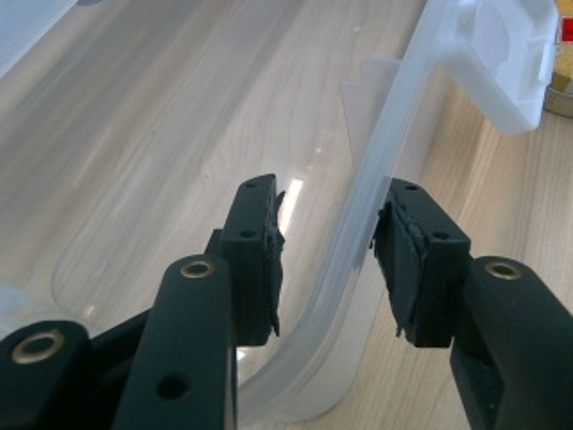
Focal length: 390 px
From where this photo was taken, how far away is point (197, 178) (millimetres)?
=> Approx. 231 millimetres.
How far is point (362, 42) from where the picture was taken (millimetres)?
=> Approx. 255 millimetres.
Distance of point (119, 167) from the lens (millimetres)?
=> Approx. 252 millimetres.
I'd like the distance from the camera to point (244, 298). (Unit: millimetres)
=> Approx. 83 millimetres.
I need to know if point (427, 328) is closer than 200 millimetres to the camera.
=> Yes.
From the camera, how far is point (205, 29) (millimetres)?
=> Approx. 308 millimetres.
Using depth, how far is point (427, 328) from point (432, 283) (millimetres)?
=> Approx. 10 millimetres.
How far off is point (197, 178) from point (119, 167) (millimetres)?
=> Approx. 60 millimetres.
